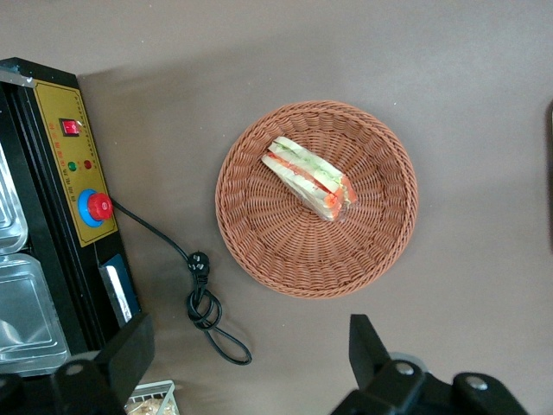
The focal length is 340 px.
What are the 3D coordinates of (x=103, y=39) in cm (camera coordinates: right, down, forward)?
(-27.2, -26.7, 51.5)

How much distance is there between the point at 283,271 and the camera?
0.538 metres

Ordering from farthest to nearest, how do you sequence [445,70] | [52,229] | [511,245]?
[511,245] > [445,70] > [52,229]

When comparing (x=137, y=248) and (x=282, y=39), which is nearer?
(x=282, y=39)

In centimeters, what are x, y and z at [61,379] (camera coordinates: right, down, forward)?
(-6.4, 5.0, 9.9)

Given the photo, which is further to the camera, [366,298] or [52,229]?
[366,298]

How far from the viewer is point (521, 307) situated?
0.552m

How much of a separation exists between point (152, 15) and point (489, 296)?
2.286ft

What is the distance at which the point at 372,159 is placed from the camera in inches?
19.95

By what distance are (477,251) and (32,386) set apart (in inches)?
23.17

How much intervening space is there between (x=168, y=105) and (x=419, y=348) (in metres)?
0.588

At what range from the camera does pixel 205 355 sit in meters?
0.619

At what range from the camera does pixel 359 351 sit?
0.128 metres

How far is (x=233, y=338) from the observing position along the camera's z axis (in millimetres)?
601

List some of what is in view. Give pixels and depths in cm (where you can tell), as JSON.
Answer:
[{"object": "coiled black cable", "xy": [205, 303]}, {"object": "red round button", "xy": [97, 208], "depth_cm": 49.7}]

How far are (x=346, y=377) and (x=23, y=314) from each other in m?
0.524

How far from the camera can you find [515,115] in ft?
1.611

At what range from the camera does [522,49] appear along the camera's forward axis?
47.3 centimetres
